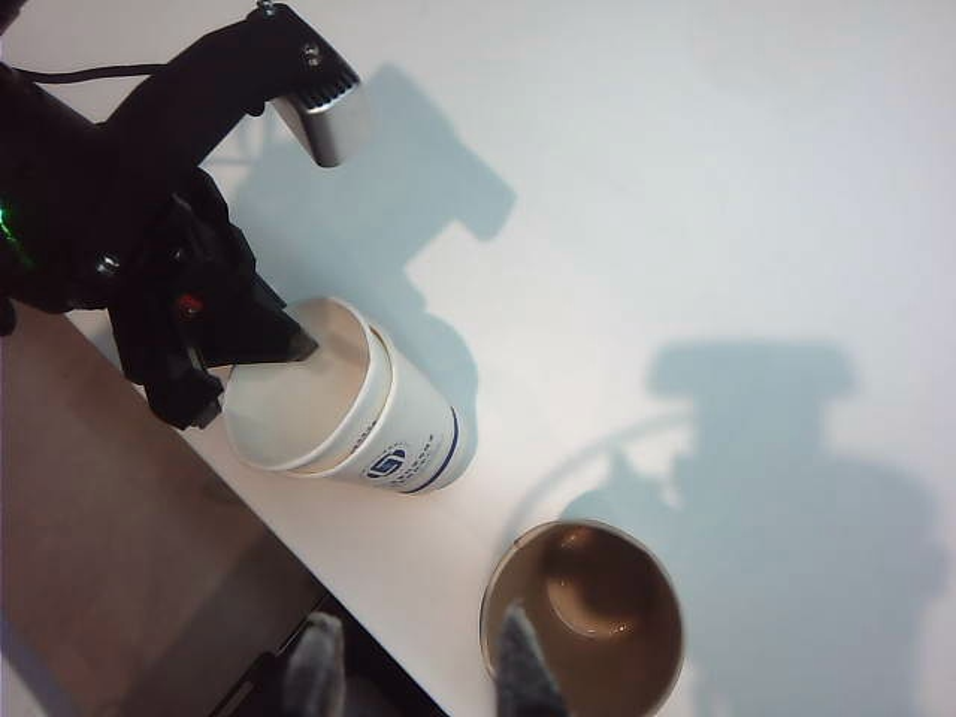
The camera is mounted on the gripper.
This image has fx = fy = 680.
Prompt: Tell me how far it is between the white cups @ [381, 426] and the brown cup @ [590, 613].
[a] 148 millimeters [b] 69 millimeters
Response: [a] 148 millimeters

Prompt: Looking at the picture, what's the actual width of the white cups?
[a] 115 millimeters [b] 35 millimeters [c] 63 millimeters [d] 209 millimeters
Response: [c] 63 millimeters

